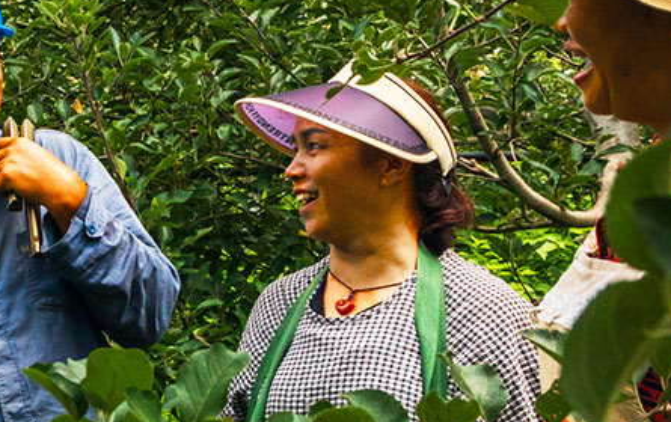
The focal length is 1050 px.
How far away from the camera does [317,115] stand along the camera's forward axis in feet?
7.59

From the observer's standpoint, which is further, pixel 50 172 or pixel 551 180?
pixel 551 180

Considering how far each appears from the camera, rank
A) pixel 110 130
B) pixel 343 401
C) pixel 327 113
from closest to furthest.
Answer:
pixel 343 401
pixel 327 113
pixel 110 130

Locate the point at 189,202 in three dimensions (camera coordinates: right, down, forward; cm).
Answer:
(-44, -3, 319)

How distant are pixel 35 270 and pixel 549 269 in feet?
7.67

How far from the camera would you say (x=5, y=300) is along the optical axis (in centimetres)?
206

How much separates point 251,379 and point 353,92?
2.25ft

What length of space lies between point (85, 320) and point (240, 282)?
111cm

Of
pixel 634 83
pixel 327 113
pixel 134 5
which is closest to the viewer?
pixel 634 83

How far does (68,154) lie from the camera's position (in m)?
2.20

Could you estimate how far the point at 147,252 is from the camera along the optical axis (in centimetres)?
210

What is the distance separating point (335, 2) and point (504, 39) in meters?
0.64

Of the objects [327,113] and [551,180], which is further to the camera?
[551,180]

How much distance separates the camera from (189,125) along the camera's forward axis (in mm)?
3179

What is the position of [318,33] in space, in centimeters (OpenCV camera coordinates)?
(-5, -56, 329)

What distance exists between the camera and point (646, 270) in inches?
14.7

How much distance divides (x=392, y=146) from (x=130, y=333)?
0.69m

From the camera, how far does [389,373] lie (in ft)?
6.63

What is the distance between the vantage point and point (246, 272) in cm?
330

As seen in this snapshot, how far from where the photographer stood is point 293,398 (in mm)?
2062

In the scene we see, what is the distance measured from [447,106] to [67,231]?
1.44m

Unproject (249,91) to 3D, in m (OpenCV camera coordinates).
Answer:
(-0.27, -0.37, 3.28)

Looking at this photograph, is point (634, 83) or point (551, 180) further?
point (551, 180)
